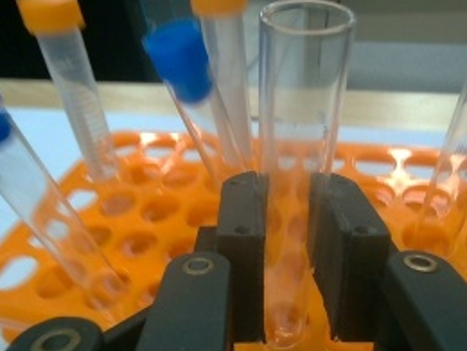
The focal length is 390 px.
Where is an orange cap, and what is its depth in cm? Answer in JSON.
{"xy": [63, 17], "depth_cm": 14.8}
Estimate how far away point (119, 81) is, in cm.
144.2
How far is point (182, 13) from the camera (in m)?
1.687
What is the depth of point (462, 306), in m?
0.062
